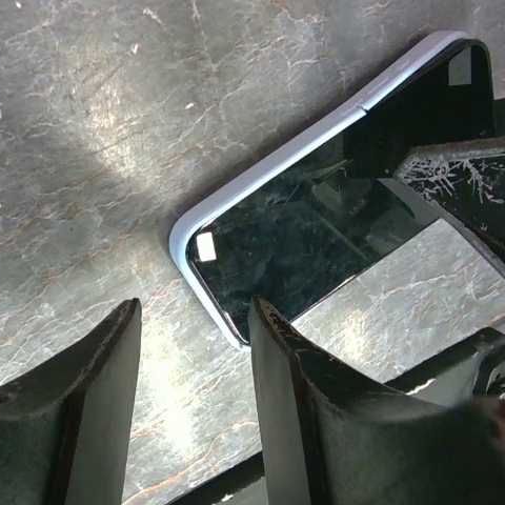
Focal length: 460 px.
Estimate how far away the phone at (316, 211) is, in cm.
19.2
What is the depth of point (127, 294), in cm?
17.4
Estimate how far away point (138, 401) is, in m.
0.200
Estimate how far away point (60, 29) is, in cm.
12.7
